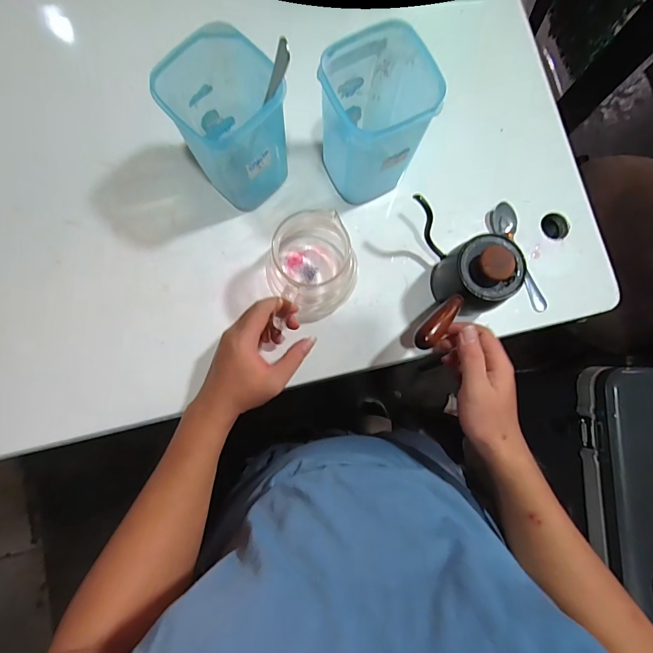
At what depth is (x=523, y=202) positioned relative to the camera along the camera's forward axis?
19.18 inches

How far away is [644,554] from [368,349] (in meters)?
0.49

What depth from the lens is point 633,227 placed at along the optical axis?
2.259 feet

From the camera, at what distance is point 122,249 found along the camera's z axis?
0.46m

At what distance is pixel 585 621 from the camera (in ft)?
0.98

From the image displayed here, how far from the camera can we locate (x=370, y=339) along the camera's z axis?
458 mm

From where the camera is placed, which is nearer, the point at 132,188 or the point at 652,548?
the point at 132,188

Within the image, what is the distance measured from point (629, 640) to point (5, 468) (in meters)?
1.68

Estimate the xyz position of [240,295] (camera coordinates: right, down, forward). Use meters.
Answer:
(-0.103, -0.037, 0.459)

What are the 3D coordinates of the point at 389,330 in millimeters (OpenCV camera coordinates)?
(75, 4, 459)

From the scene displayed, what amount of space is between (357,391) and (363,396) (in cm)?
3.2

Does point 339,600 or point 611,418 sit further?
point 611,418

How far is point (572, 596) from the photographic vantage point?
0.30 m

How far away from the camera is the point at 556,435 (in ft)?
2.17

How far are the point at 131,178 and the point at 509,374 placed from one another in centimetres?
47.4

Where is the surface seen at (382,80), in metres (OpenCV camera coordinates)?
(0.059, -0.260, 0.405)

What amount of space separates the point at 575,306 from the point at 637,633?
1.043ft

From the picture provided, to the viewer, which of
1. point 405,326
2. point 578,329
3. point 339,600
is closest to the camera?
point 339,600

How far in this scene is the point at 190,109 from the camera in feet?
1.28

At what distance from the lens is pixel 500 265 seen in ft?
1.22

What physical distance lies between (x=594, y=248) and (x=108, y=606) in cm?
62.1

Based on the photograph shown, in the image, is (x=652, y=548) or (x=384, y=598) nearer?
(x=384, y=598)

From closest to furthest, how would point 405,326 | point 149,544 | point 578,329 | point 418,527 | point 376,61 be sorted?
point 418,527 → point 149,544 → point 376,61 → point 405,326 → point 578,329
